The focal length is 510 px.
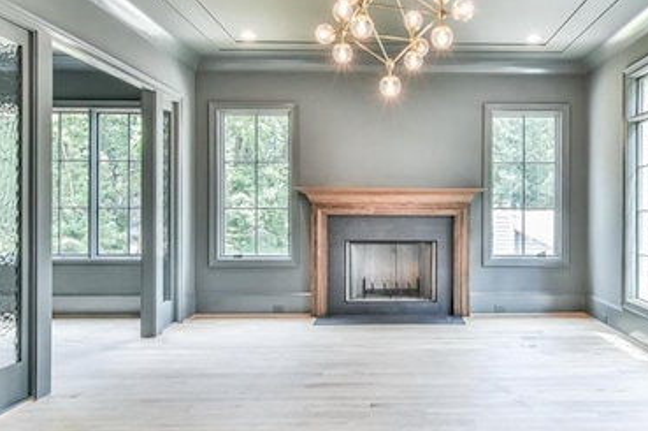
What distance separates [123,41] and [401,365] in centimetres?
375

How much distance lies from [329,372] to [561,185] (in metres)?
3.68

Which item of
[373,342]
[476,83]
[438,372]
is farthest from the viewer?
[476,83]

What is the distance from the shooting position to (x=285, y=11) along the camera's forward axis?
4640 mm

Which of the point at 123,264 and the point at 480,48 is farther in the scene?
the point at 123,264

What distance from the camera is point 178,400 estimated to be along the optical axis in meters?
3.61

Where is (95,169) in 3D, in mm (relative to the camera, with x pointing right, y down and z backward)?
(-2743, -565, -6783)

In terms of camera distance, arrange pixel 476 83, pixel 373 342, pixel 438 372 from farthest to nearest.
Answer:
pixel 476 83, pixel 373 342, pixel 438 372

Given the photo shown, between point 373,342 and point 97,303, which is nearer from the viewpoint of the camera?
point 373,342

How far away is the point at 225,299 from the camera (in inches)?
250

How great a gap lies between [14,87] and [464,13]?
2953 millimetres

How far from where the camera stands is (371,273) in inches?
247

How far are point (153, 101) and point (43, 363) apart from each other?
109 inches

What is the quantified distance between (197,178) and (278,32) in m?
2.08

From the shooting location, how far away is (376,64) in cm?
588

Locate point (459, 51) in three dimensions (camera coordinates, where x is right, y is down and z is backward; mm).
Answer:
(1528, -1828, -5486)

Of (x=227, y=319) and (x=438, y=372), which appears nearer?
(x=438, y=372)

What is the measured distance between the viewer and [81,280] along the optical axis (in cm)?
666

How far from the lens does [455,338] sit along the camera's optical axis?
16.1 feet

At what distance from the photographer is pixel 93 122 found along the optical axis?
267 inches

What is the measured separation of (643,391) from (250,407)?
8.85ft

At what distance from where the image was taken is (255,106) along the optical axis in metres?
6.27

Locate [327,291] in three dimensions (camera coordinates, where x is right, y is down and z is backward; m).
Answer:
(0.08, 0.90, -6.09)
